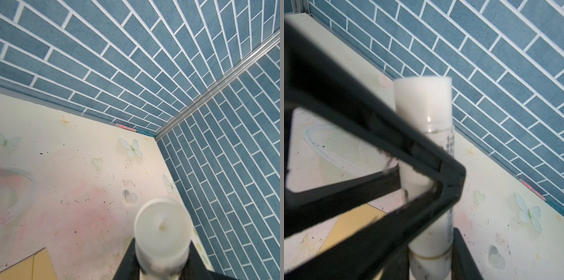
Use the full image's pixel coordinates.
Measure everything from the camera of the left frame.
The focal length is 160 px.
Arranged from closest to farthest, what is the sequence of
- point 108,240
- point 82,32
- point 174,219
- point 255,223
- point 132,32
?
point 174,219, point 108,240, point 82,32, point 132,32, point 255,223

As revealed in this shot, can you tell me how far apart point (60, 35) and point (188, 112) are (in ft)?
1.88

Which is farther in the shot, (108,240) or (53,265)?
(108,240)

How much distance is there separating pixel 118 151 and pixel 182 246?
0.51 meters

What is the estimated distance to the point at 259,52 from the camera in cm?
59.6

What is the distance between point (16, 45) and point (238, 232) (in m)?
0.86

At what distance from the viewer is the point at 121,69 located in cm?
48.0

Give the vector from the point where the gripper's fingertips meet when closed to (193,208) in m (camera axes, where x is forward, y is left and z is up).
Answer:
(0.618, -0.245, -0.253)

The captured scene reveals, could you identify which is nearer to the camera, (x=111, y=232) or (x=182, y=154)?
(x=111, y=232)

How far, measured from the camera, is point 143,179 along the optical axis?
0.57m

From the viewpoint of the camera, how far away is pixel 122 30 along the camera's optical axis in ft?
1.30

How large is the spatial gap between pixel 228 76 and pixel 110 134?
0.55 meters

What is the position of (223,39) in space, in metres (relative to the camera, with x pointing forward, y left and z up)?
(0.511, -0.279, 0.308)

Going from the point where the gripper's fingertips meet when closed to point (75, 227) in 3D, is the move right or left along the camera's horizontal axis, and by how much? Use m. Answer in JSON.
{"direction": "left", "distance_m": 0.141}

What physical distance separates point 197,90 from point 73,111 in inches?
19.79

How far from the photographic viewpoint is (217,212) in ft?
2.08

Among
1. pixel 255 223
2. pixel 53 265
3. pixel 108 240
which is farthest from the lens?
pixel 255 223

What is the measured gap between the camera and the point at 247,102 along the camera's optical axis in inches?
24.18

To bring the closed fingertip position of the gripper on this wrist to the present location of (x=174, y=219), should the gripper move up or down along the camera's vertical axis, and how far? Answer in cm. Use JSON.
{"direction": "up", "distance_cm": 2.7}

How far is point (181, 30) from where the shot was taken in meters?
0.44

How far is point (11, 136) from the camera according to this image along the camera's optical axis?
35.1 centimetres

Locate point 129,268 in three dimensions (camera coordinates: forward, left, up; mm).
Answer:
(67, 4, -53)

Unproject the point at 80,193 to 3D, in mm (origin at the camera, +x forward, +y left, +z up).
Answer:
(378, 134, -116)

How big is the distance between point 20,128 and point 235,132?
70.9cm

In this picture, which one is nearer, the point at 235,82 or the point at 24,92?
the point at 24,92

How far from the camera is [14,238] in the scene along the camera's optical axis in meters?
0.26

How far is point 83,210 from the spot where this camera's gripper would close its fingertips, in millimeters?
314
